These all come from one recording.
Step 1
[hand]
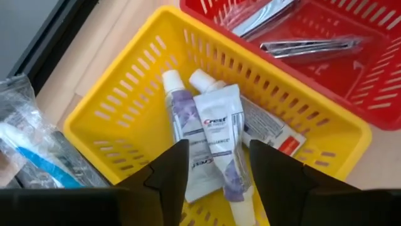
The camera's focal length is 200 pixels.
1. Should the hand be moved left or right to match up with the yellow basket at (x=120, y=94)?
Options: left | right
left
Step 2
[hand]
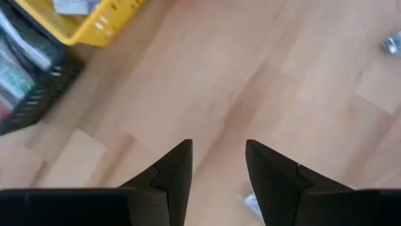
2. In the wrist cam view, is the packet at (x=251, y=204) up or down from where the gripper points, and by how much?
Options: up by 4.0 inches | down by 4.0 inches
down by 4.0 inches
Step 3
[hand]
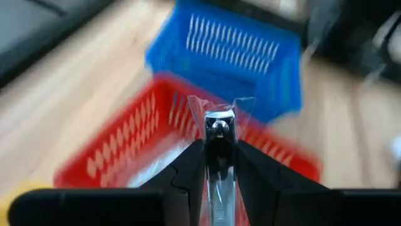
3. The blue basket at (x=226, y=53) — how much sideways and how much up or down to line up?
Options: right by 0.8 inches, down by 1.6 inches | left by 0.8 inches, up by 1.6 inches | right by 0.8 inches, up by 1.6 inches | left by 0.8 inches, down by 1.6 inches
right by 0.8 inches, up by 1.6 inches
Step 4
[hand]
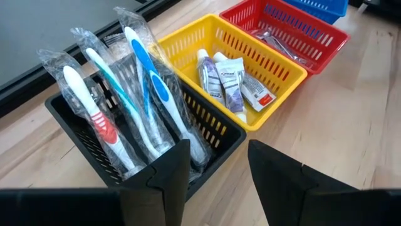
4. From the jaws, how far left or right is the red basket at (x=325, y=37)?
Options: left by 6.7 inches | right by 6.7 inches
right by 6.7 inches
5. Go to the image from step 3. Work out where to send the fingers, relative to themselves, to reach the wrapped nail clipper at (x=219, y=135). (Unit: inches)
left by 0.1 inches, up by 0.6 inches, back by 0.5 inches
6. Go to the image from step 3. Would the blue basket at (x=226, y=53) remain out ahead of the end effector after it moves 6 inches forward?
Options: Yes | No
Yes
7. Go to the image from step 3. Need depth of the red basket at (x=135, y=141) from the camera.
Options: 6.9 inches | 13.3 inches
6.9 inches
